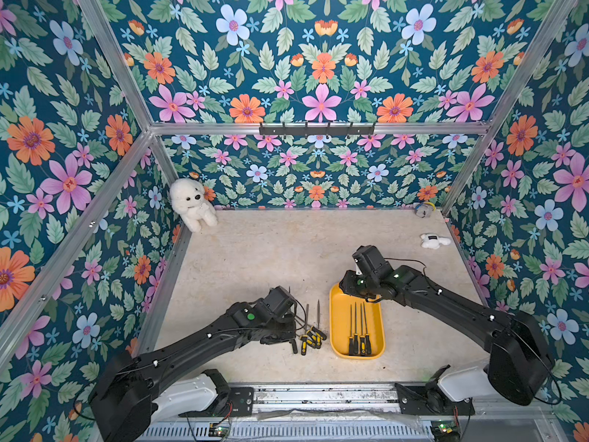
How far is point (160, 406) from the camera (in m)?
0.480
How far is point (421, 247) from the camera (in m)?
1.088
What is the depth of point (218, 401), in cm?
64.6
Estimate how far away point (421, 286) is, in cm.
56.8
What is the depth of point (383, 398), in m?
0.762
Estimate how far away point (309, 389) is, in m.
0.781
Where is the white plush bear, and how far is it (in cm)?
(194, 210), 108.8 cm
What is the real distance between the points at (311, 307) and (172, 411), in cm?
50.2
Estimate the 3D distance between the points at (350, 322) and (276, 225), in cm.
51.1
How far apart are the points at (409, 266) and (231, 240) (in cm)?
74.3
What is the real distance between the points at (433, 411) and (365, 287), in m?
0.382
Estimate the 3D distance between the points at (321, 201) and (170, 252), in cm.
69.3
